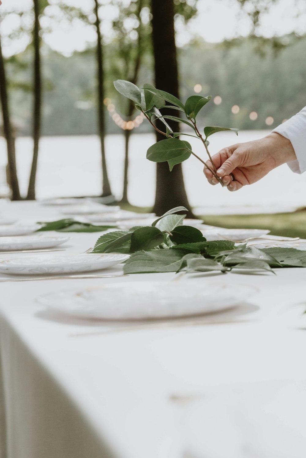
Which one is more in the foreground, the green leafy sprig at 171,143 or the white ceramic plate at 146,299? Weighing the green leafy sprig at 171,143 against the white ceramic plate at 146,299 for camera distance, the nearer is the white ceramic plate.
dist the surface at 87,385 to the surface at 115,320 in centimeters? The surface at 87,385 and the surface at 115,320 are 16.8 centimeters apart.
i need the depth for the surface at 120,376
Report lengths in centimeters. The camera sees the surface at 120,376 at a depth of 100.9 centimeters.
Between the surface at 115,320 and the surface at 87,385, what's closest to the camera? Looking at the surface at 115,320 and the surface at 87,385, the camera sits closer to the surface at 87,385.
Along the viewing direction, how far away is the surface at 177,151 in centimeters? The surface at 177,151 lies at roughly 146.7 centimeters from the camera.
